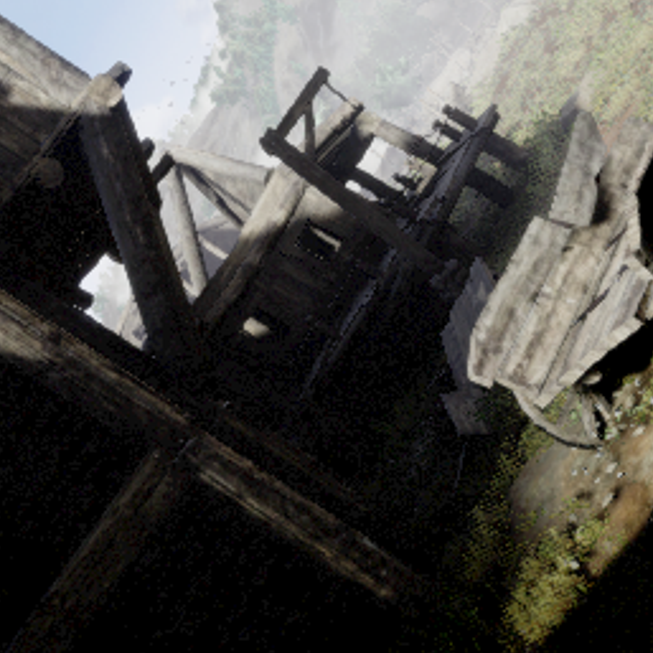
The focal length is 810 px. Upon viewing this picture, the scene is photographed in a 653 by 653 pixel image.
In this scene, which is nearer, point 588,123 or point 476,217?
point 588,123

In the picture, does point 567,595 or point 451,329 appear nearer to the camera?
point 567,595

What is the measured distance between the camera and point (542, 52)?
2640 centimetres

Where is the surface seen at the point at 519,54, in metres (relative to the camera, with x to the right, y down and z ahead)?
(6.54, -8.92, 28.78)

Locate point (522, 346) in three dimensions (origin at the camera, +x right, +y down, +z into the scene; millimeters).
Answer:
(1393, 167, 5766)

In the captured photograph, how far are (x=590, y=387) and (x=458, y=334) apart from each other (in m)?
5.68

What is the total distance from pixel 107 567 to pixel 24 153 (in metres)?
4.65

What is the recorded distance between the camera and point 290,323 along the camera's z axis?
1934cm

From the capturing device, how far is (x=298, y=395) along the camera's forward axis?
1693 cm

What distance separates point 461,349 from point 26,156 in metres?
6.10

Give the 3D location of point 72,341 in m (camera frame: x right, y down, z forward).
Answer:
(-1.95, 0.15, 6.36)

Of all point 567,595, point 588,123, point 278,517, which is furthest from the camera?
point 588,123

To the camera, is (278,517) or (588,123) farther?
(588,123)

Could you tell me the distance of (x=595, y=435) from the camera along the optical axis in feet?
19.2

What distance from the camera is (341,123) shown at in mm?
19927

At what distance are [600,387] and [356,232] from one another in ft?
44.5

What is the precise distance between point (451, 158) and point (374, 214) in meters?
6.48

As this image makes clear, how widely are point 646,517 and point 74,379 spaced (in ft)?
13.7

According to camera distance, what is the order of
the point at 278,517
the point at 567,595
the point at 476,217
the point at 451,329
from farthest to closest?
the point at 476,217
the point at 451,329
the point at 278,517
the point at 567,595

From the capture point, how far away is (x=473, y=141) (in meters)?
17.7

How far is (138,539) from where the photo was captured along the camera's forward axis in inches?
240

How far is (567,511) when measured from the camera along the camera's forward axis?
5835 millimetres

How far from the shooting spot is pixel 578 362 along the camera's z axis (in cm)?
509
